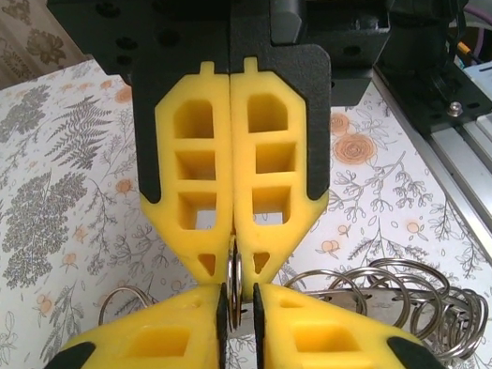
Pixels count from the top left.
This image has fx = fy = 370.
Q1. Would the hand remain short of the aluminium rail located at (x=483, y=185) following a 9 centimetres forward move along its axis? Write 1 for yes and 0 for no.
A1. 1

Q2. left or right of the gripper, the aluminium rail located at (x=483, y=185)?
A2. right

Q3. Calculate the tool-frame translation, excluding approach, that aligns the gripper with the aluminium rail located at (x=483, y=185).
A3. 20.4 centimetres right; 7.3 centimetres down

